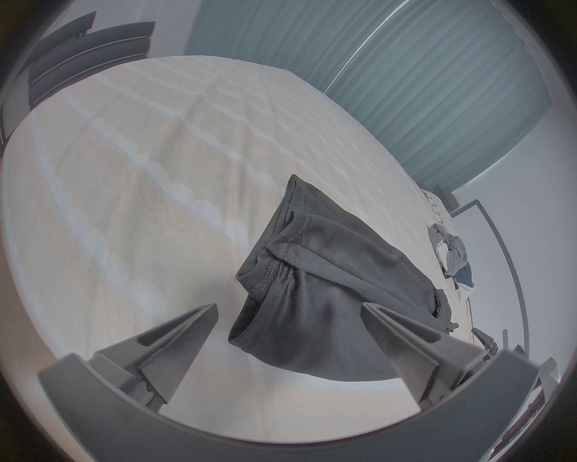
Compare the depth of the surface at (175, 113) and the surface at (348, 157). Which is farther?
surface at (348, 157)
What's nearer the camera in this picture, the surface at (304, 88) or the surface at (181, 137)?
surface at (181, 137)
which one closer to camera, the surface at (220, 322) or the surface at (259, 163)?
surface at (220, 322)
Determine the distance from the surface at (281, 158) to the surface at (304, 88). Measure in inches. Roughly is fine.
28
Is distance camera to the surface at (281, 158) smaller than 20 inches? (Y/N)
Y.
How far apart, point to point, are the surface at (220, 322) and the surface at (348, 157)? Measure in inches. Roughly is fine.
16
